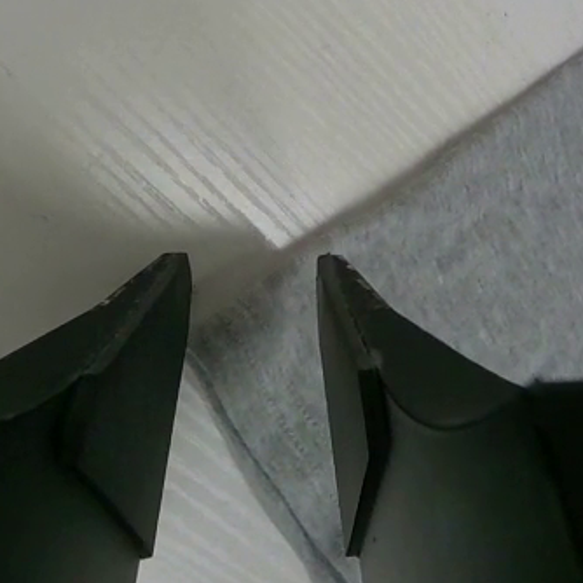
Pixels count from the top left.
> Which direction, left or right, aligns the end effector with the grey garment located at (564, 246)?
Right
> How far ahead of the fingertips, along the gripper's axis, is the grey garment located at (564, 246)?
Approximately 0.039 meters
